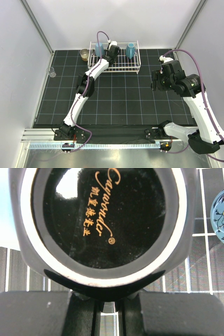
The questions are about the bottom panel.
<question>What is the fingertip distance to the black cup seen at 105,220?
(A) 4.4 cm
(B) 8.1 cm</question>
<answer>B</answer>
